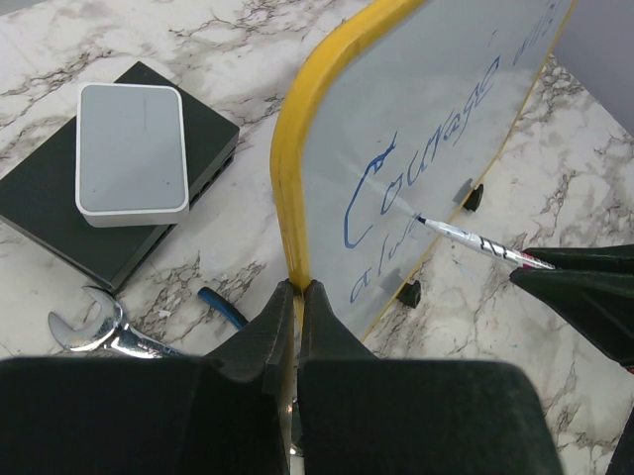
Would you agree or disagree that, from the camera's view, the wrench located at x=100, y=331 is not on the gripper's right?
Agree
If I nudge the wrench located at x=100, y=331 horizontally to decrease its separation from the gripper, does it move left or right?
Right
